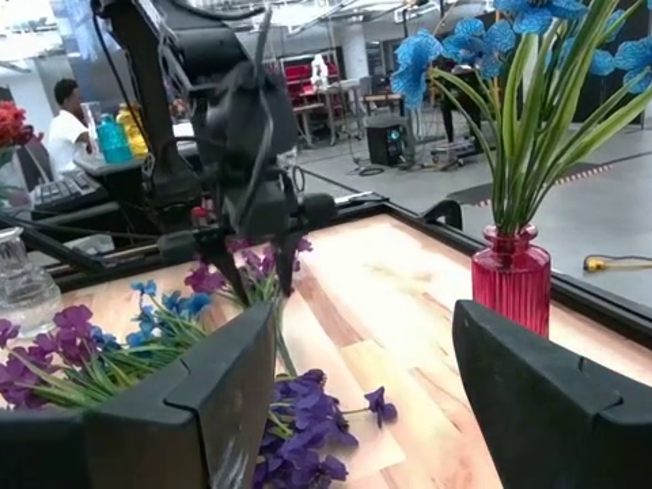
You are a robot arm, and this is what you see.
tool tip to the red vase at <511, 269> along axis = 0.171m
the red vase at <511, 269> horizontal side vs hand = right
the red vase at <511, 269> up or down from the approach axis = down
